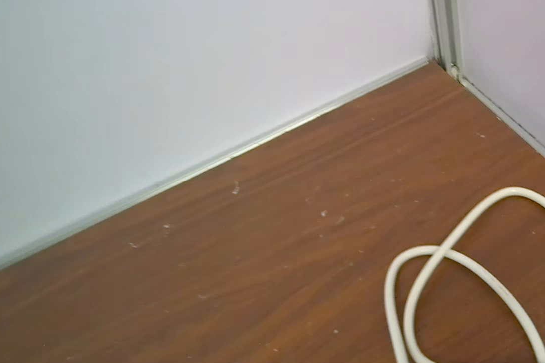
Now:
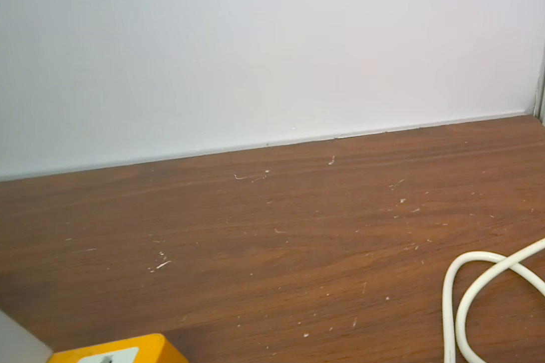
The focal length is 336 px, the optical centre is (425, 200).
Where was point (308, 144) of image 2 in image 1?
[206, 174]
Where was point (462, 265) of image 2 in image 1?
[399, 268]
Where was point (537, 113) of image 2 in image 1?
[438, 57]
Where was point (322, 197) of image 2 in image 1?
[240, 236]
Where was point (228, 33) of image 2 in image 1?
[44, 87]
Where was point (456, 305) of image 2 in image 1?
[401, 314]
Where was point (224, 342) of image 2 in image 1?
out of view
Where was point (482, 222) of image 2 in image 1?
[408, 211]
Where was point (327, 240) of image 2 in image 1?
[260, 287]
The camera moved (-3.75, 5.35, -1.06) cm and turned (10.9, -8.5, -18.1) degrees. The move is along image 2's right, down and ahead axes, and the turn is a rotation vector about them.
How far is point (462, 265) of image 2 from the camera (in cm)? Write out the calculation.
Same point in image 1: (399, 268)
Lens distortion: small
With the camera's turn undone = (399, 268) rotated by (-10.9, 8.5, 18.1) degrees = (417, 332)
Parallax in y = 332 - 265 = 67 px
Pixels from centre = 332 - 200 = 132 px
Depth = (focal length * move down - pixels from centre * move ahead) / parallax = (336 * 5.35 - 132 * (-1.06)) / 67 = (1797.6 - (-139.92)) / 67 = 1937.52 / 67 = 28.9 cm
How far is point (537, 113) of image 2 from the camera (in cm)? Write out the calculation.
Same point in image 1: (438, 57)
Lens distortion: small, but non-square pixels can throw off triangulation
Depth by eye ~ 52.9 cm
